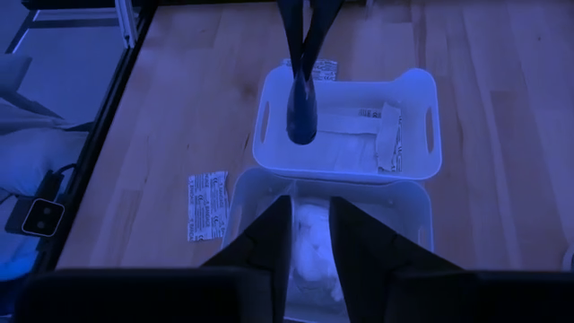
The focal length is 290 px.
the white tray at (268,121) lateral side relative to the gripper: Left
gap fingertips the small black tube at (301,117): 0.140 meters
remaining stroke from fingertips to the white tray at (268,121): 0.274 meters
